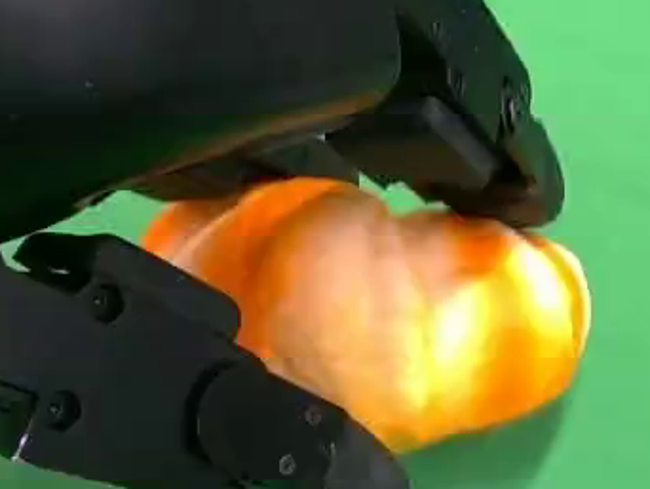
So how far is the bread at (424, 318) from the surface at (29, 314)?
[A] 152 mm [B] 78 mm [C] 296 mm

B

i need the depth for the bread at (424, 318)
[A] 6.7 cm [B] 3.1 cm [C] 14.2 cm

C

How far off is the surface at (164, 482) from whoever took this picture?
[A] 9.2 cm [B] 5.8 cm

A

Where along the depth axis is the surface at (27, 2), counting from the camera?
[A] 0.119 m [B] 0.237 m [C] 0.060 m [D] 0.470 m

C

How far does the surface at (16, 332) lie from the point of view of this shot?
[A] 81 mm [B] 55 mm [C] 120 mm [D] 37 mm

A

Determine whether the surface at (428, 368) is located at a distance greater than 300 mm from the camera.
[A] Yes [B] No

B

